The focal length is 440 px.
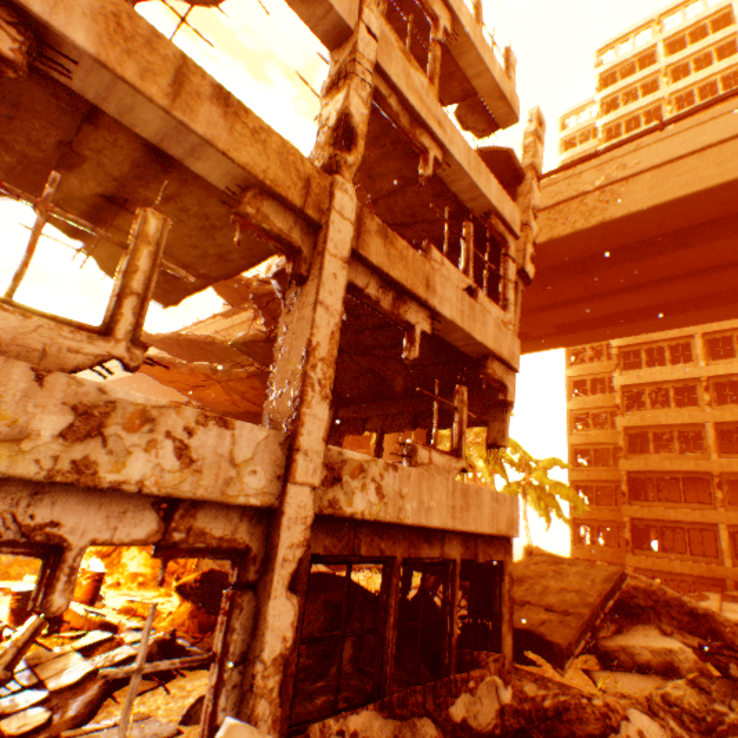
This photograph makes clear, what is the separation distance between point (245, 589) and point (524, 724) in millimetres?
3144

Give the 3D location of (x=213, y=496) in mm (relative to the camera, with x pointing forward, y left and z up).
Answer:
(3487, 1244, -1025)

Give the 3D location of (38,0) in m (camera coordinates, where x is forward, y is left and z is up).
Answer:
(3.08, 2.28, 2.53)

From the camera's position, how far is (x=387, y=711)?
166 inches

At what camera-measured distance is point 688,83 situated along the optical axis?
117 feet

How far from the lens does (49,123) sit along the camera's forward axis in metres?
4.11

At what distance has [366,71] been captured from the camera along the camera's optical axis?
5.88 metres

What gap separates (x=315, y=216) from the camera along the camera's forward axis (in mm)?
4858

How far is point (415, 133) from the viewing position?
7013 mm

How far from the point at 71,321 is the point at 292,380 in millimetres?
1927

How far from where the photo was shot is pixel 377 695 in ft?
15.6

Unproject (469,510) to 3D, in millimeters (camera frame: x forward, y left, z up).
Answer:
(6400, -1454, -2068)

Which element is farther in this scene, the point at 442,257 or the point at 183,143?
the point at 442,257

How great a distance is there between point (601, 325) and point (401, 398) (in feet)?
68.0

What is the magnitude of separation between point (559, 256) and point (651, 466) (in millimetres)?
17267

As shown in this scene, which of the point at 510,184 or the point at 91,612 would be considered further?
the point at 510,184

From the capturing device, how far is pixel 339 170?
5.24 m

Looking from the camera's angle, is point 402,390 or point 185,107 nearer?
point 185,107

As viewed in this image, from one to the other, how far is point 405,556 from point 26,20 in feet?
19.5

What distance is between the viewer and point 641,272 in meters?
20.9

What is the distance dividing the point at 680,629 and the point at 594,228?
14443 mm

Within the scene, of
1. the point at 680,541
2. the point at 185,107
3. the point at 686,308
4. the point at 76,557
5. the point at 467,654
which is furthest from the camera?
the point at 680,541

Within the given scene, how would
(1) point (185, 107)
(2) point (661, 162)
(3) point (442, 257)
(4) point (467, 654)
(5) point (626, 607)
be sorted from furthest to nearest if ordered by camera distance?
(2) point (661, 162) → (5) point (626, 607) → (3) point (442, 257) → (4) point (467, 654) → (1) point (185, 107)
